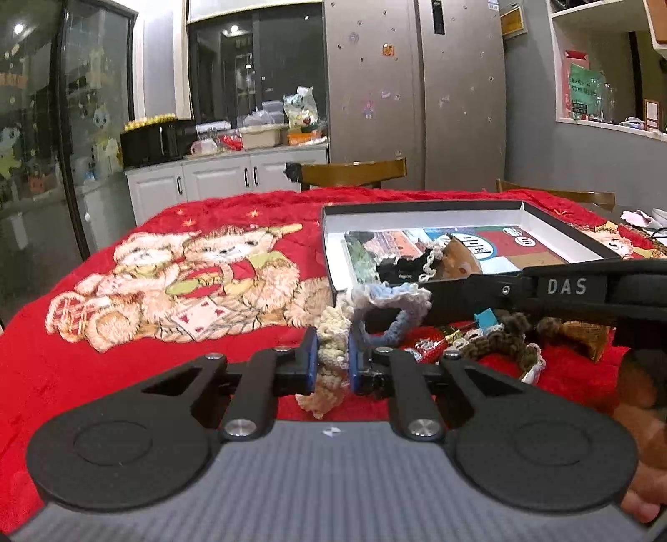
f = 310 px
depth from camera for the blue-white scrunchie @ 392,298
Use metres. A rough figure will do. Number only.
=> 0.14
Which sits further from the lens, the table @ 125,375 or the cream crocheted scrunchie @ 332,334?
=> table
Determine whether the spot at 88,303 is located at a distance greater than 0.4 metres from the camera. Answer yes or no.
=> no
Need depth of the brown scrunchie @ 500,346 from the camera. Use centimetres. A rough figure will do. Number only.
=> 19
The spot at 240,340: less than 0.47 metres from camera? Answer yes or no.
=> yes
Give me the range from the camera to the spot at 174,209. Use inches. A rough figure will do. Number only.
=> 23
